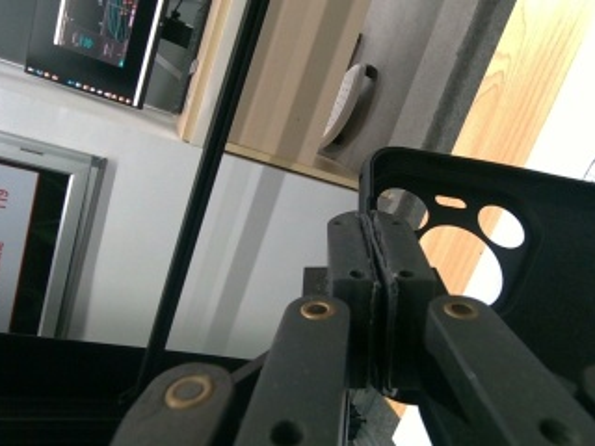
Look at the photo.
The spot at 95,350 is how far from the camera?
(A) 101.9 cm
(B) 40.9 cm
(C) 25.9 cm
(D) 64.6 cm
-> A
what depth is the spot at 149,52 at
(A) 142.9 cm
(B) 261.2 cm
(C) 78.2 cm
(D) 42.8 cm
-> A
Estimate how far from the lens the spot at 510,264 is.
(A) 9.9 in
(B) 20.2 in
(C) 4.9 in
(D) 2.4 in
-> C
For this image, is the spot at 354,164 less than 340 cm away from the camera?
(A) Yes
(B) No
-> A
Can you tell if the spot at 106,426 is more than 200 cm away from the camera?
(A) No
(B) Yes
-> A
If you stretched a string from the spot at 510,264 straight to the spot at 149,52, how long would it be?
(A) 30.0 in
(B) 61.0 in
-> B
